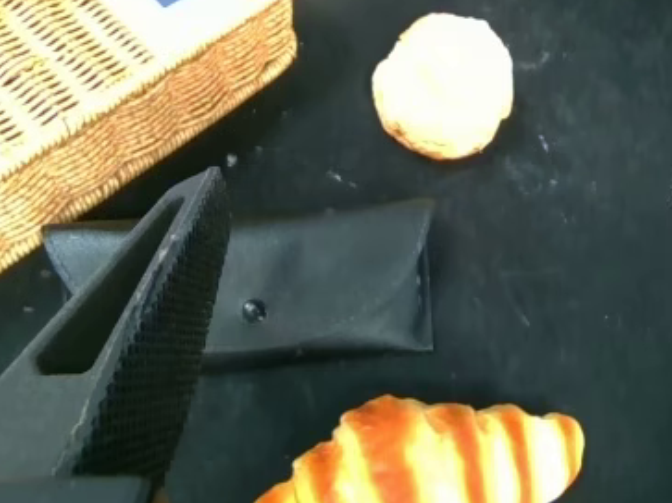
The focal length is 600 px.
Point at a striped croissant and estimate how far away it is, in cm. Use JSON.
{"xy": [432, 465], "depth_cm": 22.8}
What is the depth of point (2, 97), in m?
0.300
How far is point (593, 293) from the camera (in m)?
0.317
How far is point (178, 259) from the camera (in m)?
0.093
